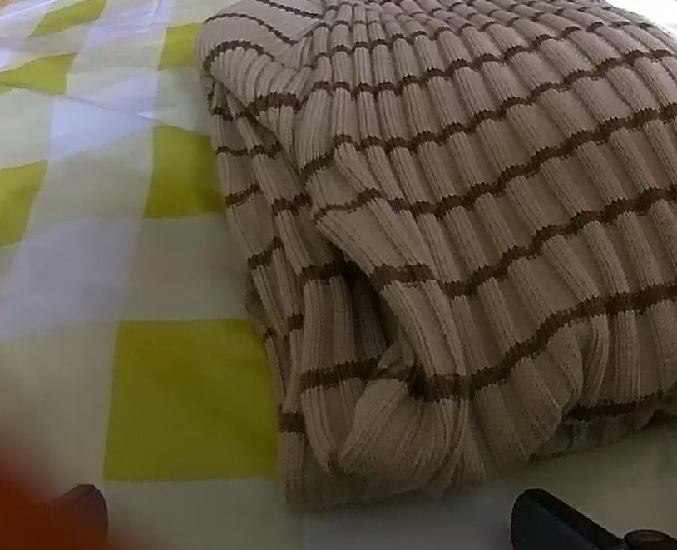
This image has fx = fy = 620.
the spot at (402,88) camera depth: 0.20 m
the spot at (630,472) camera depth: 0.15 m
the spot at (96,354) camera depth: 0.19 m
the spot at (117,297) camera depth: 0.20 m
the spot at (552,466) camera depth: 0.16 m
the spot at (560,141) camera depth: 0.17 m
